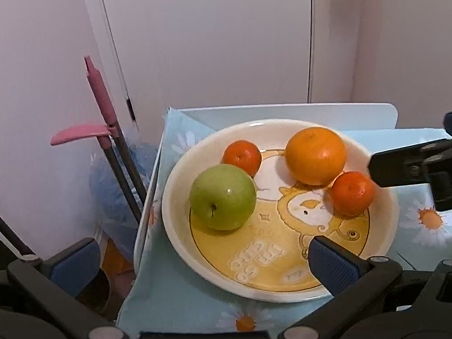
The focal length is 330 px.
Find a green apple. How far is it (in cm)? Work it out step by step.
Position in the image: (223, 194)
Opposite edges: (197, 177), (249, 217)
Apparent size = √((249 − 197)² + (217 − 177)²) = 66 px
Actual size ≈ 5.2 cm
Distance = focal length × actual size / apparent size = 330 × 5.2 / 66 = 26.0 cm
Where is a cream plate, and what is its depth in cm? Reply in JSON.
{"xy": [259, 262], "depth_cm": 24.8}
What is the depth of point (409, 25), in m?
0.696
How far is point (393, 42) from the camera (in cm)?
80.8
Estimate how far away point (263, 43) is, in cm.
115.0
